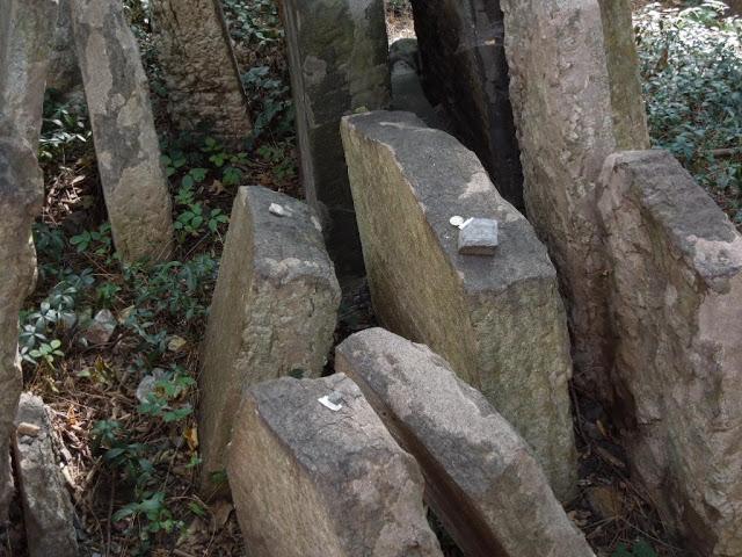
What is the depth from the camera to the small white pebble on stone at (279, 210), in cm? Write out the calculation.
Edges: (268, 206), (291, 215)
Physical size parallel to the image plane ≈ 7.7 cm
Size in the image = √((291 − 268)² + (215 − 206)²) = 25 px
Focal length ≈ 1040 px
Distance = focal length × physical size ÷ size in the image = 1040 × 7.7 ÷ 25 = 320.3 cm
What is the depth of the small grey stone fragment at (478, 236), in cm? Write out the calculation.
Edges: (458, 236), (499, 236)
Physical size parallel to the image plane ≈ 11.7 cm
Size in the image = 499 − 458 = 41 px
Distance = focal length × physical size ÷ size in the image = 1040 × 11.7 ÷ 41 = 296.8 cm
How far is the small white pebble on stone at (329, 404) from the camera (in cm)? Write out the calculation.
Edges: (319, 397), (340, 410)
Physical size parallel to the image plane ≈ 5.8 cm
Size in the image = √((340 − 319)² + (410 − 397)²) = 25 px
Distance = focal length × physical size ÷ size in the image = 1040 × 5.8 ÷ 25 = 241.3 cm
